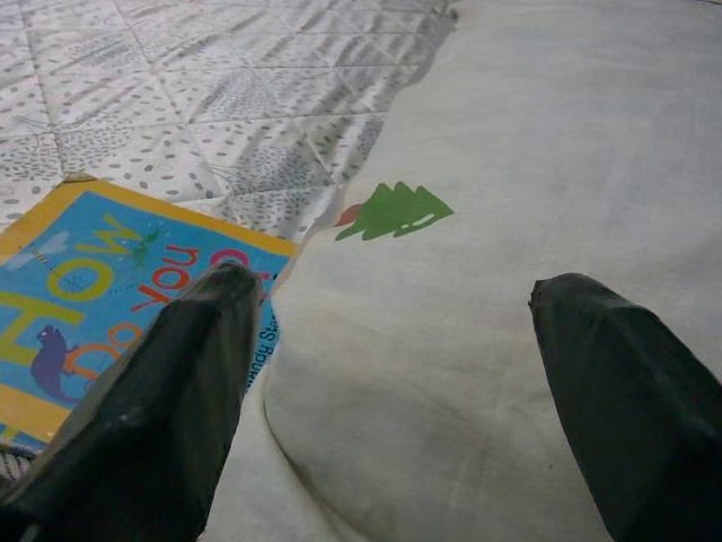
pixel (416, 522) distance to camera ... 153 mm
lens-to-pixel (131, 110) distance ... 411 mm
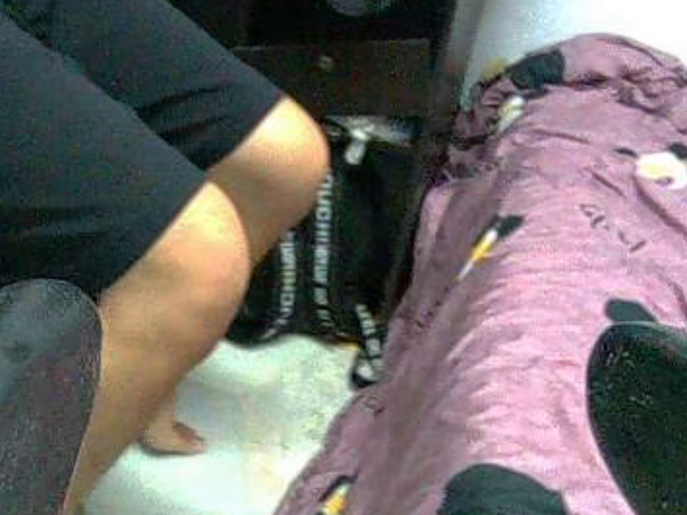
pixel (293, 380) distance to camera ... 1310 mm
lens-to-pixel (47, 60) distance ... 630 mm
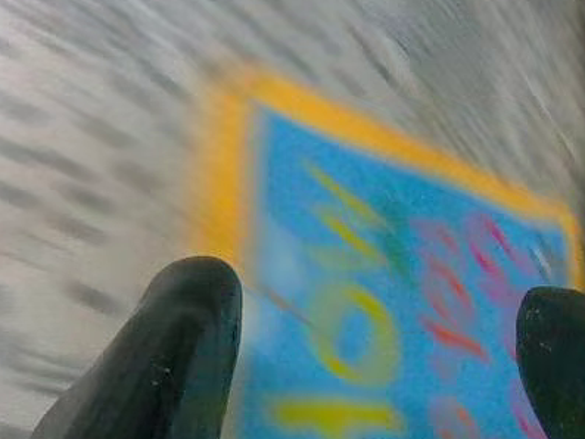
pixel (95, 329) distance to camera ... 145 mm
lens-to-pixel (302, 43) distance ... 212 mm
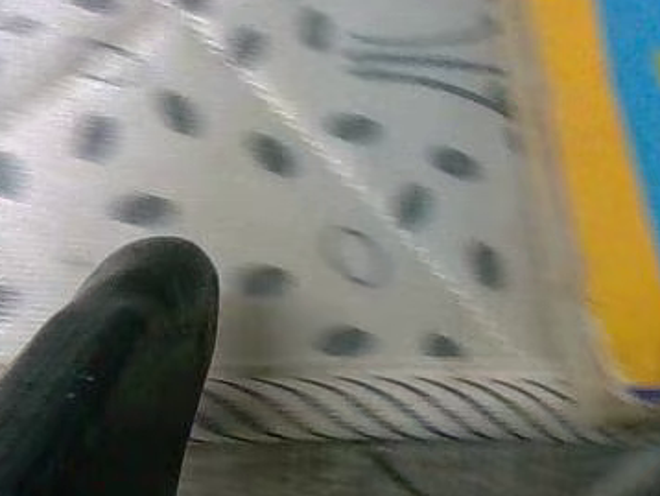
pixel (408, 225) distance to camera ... 125 mm
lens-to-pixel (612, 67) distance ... 133 mm
